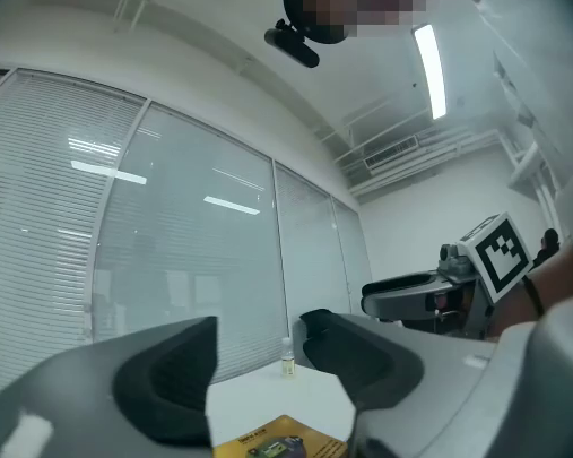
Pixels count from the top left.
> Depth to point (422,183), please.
I'd estimate 2.18 m.
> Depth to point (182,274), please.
I'd estimate 0.67 m.
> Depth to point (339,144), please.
I'd estimate 2.36 m.
